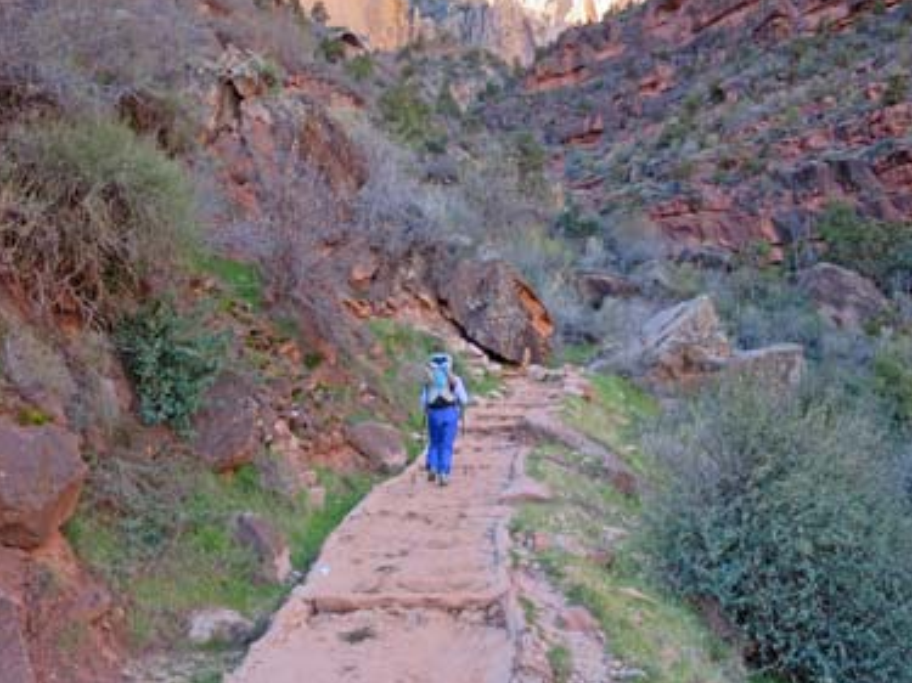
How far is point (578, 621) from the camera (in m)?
4.836
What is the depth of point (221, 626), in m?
4.520
